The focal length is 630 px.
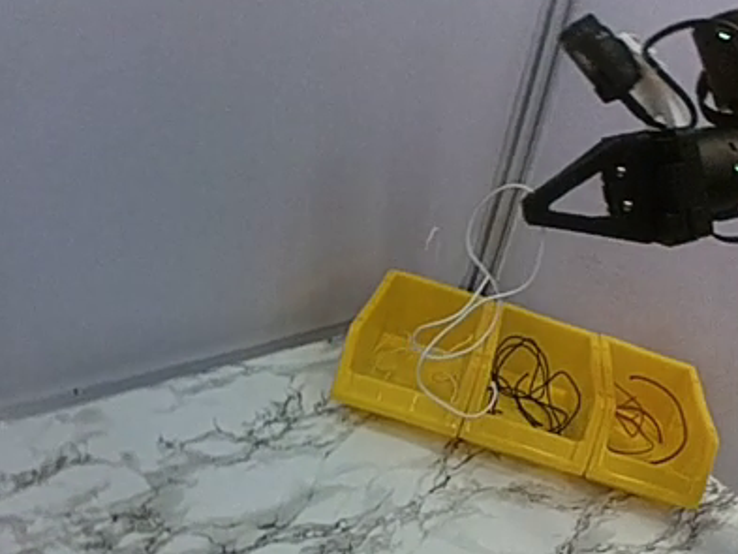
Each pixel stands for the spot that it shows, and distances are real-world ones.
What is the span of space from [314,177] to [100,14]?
0.269 m

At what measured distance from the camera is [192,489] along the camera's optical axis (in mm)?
461

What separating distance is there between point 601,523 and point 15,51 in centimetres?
60.6

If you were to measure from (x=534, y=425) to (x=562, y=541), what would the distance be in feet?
0.455

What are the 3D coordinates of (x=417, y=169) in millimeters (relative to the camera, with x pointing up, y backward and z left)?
(120, -706, -55)

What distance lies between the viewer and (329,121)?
23.51 inches

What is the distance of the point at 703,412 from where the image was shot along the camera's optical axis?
55.9 cm

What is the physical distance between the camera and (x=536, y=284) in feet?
2.686

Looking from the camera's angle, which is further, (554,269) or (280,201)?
(554,269)

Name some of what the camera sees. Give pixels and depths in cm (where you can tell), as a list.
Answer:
- desk [213,549]: 41.5 cm
- yellow bin [384,391]: 55.9 cm
- white cable [470,316]
- black cables [534,384]

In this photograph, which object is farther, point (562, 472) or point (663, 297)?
point (663, 297)

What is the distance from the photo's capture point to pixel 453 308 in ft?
2.214

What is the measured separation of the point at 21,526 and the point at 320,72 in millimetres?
456

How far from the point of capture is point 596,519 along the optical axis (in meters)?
0.514

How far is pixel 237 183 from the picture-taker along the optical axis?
563 mm

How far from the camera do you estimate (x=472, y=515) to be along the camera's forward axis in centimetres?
49.4

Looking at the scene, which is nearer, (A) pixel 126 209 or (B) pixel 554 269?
(A) pixel 126 209

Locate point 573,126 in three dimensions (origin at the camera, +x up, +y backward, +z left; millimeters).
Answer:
(185, -736, -250)
